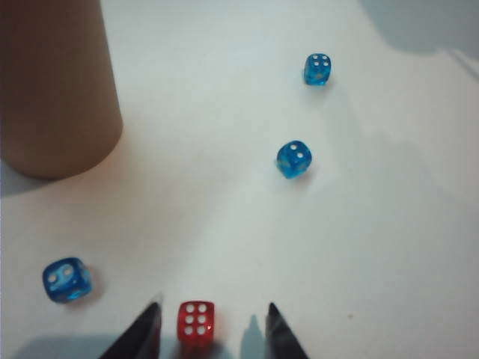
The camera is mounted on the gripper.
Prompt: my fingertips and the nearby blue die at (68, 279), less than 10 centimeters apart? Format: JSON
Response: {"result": true}

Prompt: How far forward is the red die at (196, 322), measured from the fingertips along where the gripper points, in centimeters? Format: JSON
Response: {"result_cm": 0.8}

